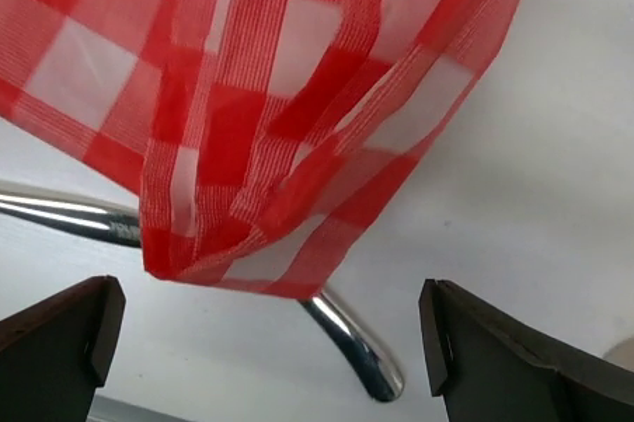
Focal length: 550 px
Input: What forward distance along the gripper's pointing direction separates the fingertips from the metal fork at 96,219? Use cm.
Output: 7.3 centimeters
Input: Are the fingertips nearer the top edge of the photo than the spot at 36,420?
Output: yes
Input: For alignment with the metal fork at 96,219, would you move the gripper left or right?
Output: left
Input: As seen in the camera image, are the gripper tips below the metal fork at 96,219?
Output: yes
